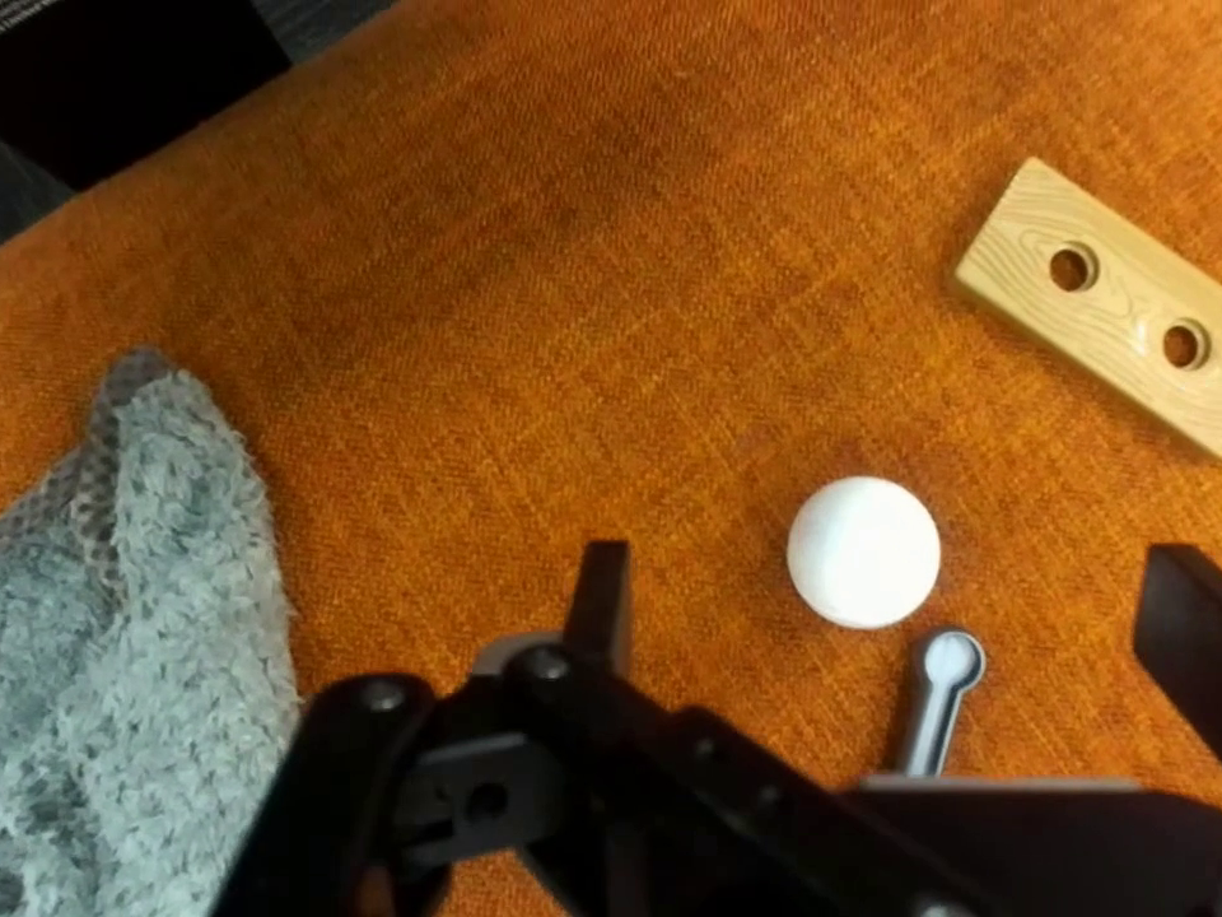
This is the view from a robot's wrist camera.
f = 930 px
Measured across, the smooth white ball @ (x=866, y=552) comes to 0.037 m.
